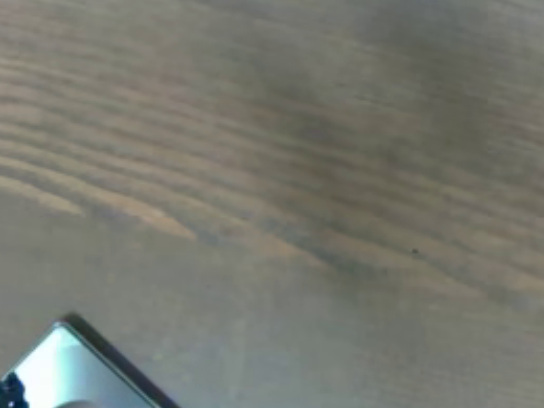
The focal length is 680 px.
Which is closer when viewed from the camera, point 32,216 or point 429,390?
point 429,390

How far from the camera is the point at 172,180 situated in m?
0.39

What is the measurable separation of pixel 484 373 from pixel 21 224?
0.26 meters

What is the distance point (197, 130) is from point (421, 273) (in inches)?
5.87

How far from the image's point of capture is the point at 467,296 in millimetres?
362

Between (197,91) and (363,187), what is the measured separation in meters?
0.11

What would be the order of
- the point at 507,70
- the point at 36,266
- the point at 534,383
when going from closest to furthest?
the point at 534,383 → the point at 36,266 → the point at 507,70

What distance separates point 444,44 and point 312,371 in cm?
21.0

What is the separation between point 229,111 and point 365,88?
0.08 metres

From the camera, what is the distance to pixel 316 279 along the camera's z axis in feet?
1.21

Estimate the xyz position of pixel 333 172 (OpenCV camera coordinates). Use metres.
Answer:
(0.036, -0.018, 0.385)

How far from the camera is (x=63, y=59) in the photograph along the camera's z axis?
40.9 centimetres

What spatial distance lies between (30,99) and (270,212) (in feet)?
0.49

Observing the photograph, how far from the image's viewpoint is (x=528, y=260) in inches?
14.46

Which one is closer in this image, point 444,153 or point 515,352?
point 515,352

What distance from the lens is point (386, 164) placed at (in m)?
0.39

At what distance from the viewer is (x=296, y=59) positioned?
406mm

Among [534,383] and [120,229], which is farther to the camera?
[120,229]

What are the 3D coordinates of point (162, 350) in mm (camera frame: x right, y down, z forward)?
(-55, 75, 360)

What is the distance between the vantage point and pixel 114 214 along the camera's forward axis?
38.1cm

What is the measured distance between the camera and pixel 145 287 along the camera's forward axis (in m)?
0.37

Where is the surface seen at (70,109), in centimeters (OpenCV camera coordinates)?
(-11.2, -5.3, 40.0)

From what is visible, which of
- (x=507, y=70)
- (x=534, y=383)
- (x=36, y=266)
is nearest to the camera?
(x=534, y=383)
